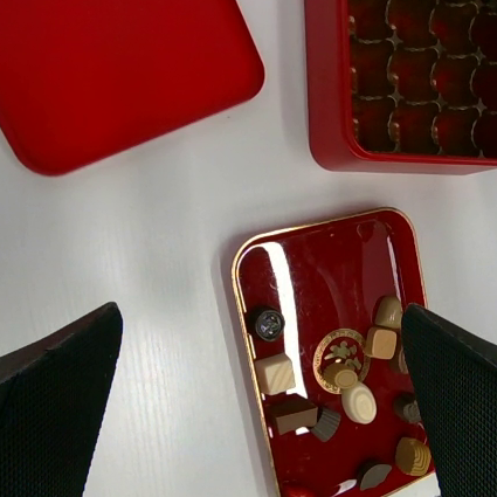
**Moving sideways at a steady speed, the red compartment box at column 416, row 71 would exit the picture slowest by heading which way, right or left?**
left

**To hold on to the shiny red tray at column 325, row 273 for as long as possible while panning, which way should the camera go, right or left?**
right

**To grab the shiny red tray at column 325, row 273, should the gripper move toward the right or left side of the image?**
right

